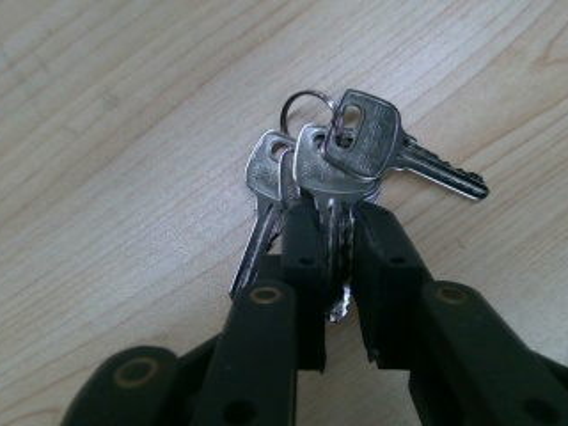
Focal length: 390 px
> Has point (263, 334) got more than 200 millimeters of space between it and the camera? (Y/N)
N
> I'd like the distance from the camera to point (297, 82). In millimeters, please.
approximately 118 millimeters
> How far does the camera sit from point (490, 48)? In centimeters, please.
approximately 11.5 centimeters
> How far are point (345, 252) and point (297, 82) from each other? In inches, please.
approximately 2.2 inches
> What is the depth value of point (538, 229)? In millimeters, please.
approximately 110 millimeters
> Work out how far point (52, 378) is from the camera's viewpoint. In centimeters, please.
approximately 11.9 centimeters
